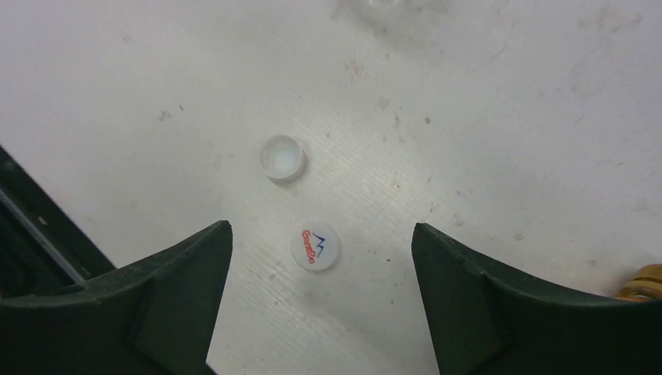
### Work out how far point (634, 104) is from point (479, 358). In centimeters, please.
22.3 centimetres

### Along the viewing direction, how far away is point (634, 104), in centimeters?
21.2 centimetres

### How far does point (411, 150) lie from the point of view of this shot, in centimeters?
23.0 centimetres

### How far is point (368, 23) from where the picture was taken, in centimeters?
25.1 centimetres

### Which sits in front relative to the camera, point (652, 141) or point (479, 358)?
Point (479, 358)

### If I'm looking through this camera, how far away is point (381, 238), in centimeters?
22.2 centimetres

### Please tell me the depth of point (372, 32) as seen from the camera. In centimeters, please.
25.0 centimetres

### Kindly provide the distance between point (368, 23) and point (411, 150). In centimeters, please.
10.3 centimetres

